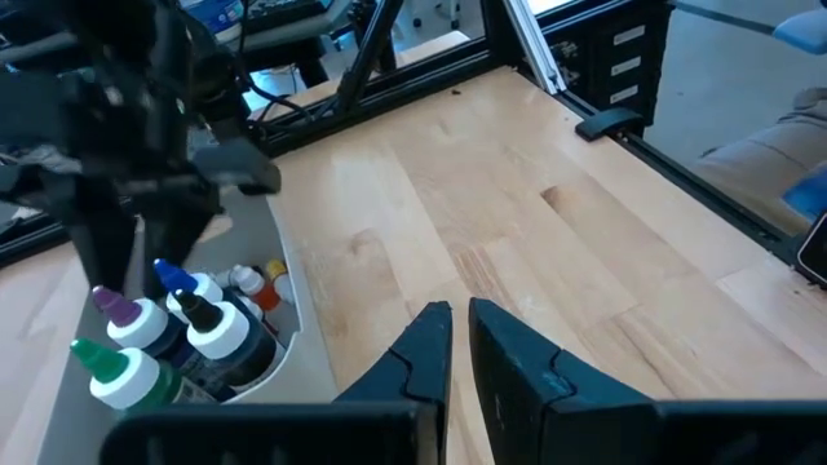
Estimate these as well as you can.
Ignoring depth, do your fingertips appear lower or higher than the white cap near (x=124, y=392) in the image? higher
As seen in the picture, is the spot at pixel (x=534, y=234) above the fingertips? yes
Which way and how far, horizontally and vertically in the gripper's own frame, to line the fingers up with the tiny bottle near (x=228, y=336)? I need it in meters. left by 0.105 m and down by 0.063 m
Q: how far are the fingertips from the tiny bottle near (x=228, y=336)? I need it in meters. roughly 0.148 m
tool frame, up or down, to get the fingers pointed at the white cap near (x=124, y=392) down
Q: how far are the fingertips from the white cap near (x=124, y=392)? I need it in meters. roughly 0.185 m
